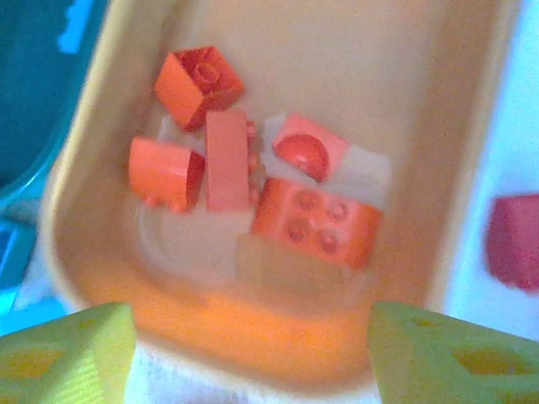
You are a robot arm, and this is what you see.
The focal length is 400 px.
If the two vertical halves of the frame changed places, would the part of the dark teal tray seen at [5, 46] be found to the right of the centre line?
yes

Moving sideways, through which edge could the dark teal tray seen at [5, 46] leave the frame only after the longer trip: right or left?
right

To find the red lego seen at [528, 234] in a copy of this photo flipped top-to-bottom, should you look on the right or left?
right

Does moving the red lego seen at [528, 234] to the image centre require increasing its x-coordinate?
no

